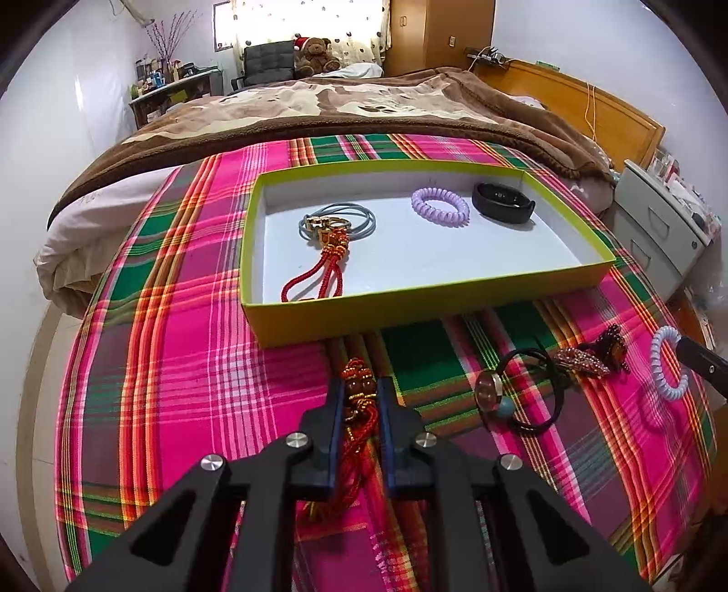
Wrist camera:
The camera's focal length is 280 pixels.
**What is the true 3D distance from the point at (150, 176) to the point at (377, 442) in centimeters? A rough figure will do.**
They're about 57 cm apart.

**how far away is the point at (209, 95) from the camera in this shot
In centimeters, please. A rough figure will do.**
It's 142 cm away.

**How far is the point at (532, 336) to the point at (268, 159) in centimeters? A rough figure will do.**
Approximately 33 cm.

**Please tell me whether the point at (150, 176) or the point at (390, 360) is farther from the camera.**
The point at (150, 176) is more distant.

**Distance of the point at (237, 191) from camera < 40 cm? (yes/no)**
yes

